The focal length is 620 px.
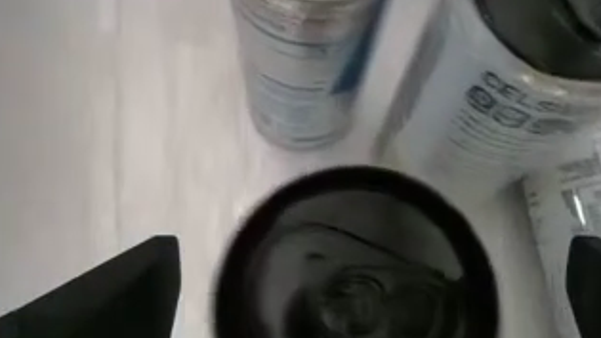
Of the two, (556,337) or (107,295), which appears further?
(556,337)

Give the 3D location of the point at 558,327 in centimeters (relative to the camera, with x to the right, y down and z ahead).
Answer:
(10.8, 6.6, 25.8)

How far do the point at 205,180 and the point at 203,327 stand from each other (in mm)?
64

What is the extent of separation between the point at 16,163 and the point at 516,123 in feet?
0.73

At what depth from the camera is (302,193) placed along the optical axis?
0.12m

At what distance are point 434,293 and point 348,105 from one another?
0.13m

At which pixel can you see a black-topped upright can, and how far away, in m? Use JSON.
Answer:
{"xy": [355, 302], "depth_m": 0.117}

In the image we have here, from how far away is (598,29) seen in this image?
5.22 inches

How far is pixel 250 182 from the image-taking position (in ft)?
0.92

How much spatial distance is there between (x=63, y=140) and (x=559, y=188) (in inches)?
8.49

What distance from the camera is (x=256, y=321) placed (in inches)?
4.59

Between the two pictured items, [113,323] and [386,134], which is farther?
[386,134]

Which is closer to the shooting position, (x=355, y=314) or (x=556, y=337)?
(x=355, y=314)

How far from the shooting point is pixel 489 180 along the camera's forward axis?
202 mm

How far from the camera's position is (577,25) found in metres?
0.13

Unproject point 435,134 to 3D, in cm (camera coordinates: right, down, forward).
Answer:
(4.1, -1.0, 18.7)

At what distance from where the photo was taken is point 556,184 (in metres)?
0.24

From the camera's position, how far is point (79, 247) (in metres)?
0.27
